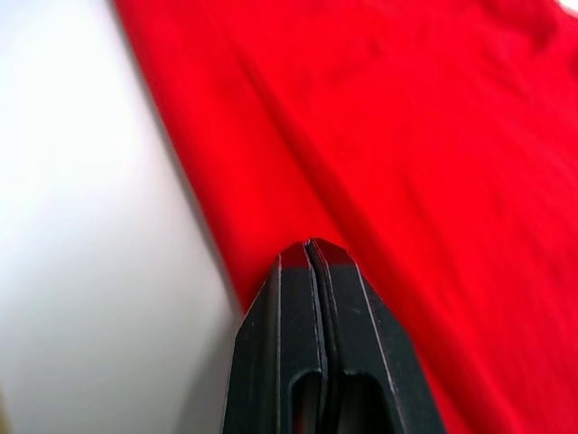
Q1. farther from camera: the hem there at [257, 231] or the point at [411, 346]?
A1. The hem there at [257, 231] is farther.

